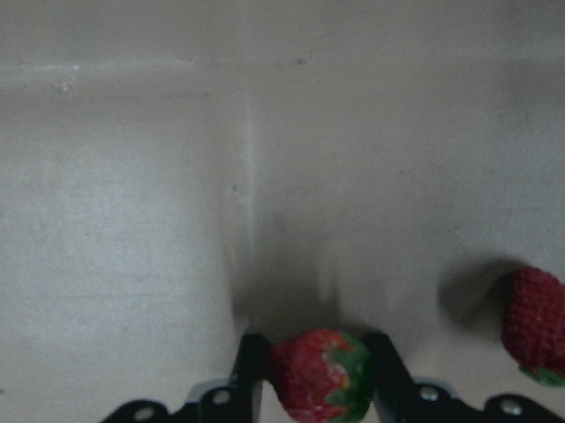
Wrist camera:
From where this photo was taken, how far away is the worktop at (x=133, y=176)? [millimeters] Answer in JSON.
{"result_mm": 134}
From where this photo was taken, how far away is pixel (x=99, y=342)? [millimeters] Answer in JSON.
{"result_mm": 148}
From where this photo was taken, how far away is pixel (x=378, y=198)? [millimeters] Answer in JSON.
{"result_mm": 137}
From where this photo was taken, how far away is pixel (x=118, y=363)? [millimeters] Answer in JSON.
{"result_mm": 150}
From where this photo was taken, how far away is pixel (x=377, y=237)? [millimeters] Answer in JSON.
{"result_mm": 141}
